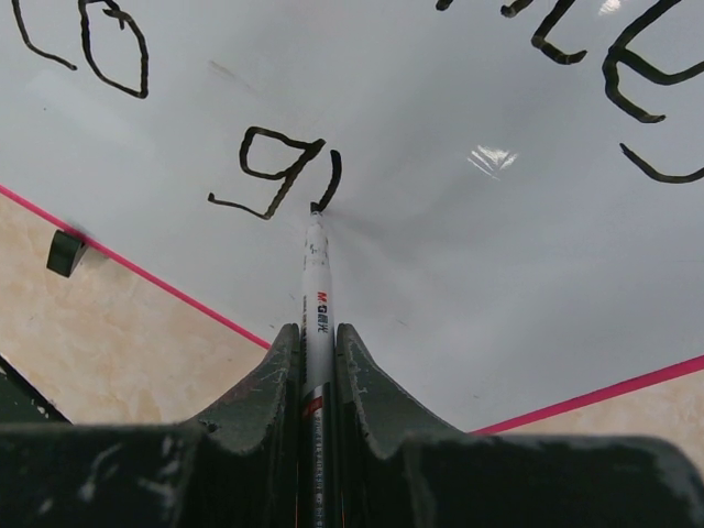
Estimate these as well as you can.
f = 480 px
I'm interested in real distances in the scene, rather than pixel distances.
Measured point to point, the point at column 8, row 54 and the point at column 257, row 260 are 13 centimetres apart.
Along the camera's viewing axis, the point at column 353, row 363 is 10 centimetres out.
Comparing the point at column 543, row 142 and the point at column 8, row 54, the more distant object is the point at column 8, row 54.
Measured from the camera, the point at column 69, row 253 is 25 centimetres away.
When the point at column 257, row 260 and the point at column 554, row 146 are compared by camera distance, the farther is the point at column 257, row 260.
